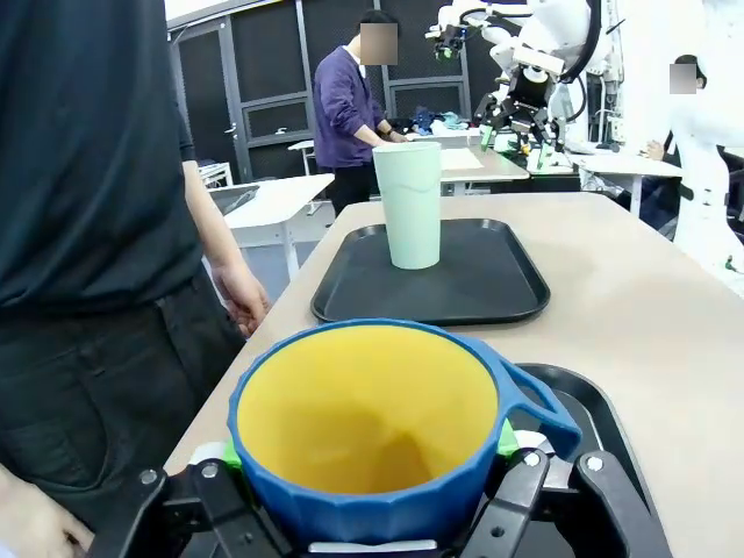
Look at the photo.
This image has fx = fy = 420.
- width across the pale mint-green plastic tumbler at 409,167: 71 mm.
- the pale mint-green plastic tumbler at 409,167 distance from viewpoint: 487 mm.
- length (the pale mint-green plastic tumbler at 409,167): 162 mm.
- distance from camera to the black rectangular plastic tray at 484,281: 492 mm.
